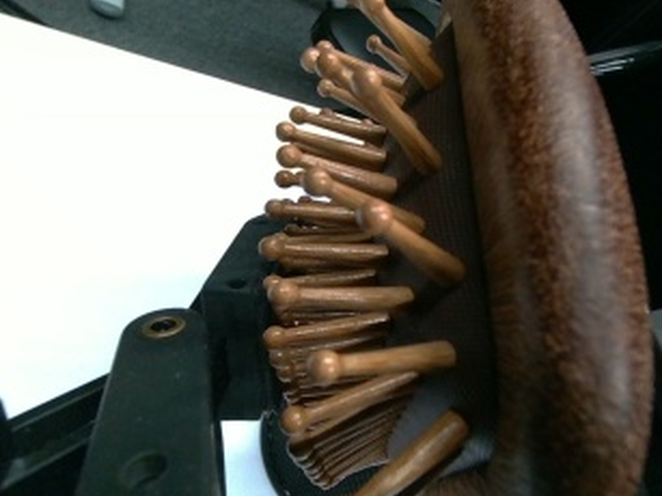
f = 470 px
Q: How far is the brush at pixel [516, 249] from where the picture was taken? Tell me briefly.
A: About 54 mm from the camera.
